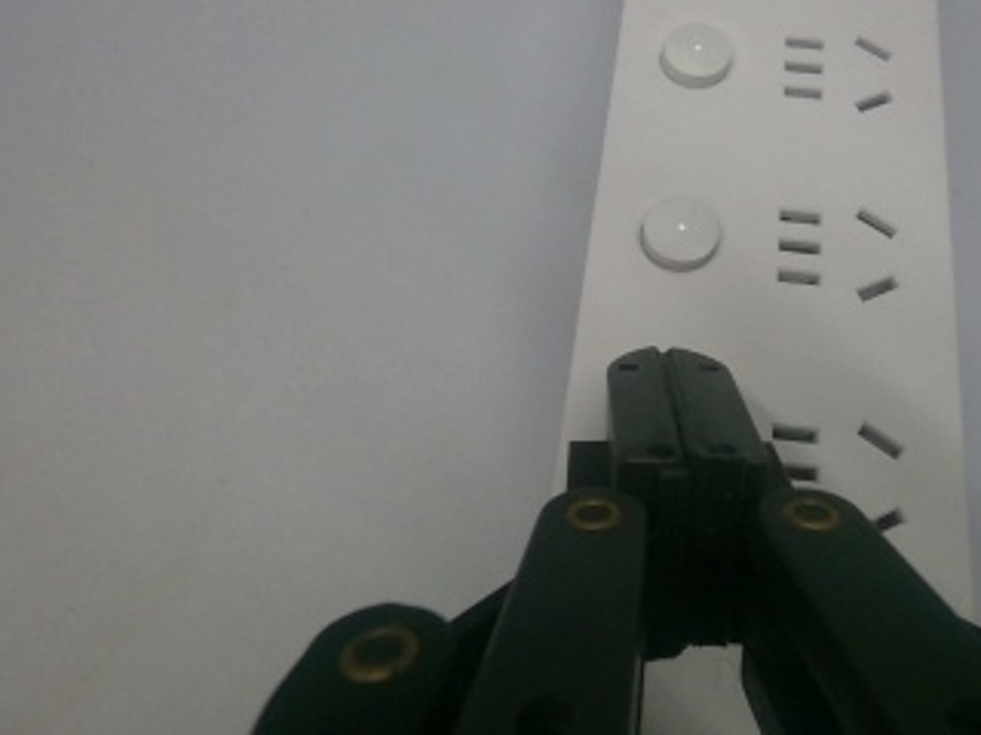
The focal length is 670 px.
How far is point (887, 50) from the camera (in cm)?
13.7
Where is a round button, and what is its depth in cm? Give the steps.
Location: (697, 53)
Endpoints: (663, 56), (731, 56)
Apparent size = 731 − 663 = 68 px
True size ≈ 1.4 cm
Depth = focal length × true size / apparent size = 670 × 1.4 / 68 = 13.8 cm
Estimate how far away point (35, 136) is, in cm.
16.8
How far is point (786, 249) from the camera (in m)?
0.124
